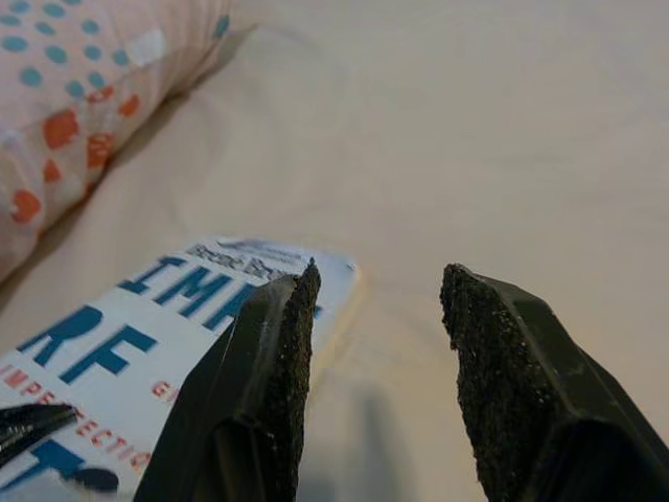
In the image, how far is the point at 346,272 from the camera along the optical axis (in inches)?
10.53

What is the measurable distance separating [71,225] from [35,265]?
0.140 ft

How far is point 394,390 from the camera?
21.2 cm

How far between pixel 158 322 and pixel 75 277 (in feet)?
0.413

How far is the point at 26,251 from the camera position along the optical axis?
0.314m

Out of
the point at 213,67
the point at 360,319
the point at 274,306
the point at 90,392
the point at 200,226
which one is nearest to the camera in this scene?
the point at 274,306

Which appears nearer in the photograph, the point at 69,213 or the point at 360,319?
the point at 360,319

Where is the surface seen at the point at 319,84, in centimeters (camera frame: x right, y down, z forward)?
(-1.6, -17.4, 45.0)

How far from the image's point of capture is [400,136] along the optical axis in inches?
14.23

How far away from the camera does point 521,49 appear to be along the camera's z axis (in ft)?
1.434

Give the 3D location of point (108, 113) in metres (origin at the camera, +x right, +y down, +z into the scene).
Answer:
(-0.191, -0.114, 0.357)

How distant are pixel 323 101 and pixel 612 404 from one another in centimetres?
40.3

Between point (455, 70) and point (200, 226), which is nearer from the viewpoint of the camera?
point (200, 226)

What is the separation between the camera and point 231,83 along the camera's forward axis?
0.485 metres

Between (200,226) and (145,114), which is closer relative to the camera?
(200,226)

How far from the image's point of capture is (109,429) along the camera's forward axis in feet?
0.596

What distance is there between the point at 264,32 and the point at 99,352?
0.501 meters

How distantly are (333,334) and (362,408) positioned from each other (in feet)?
0.148

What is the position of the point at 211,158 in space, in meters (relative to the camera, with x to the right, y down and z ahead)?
(-0.111, -0.081, 0.386)

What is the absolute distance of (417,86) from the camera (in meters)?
0.417

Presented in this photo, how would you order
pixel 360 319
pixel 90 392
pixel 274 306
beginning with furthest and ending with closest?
pixel 360 319
pixel 90 392
pixel 274 306

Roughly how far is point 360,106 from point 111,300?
0.915 feet

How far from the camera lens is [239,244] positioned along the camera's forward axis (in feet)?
0.971
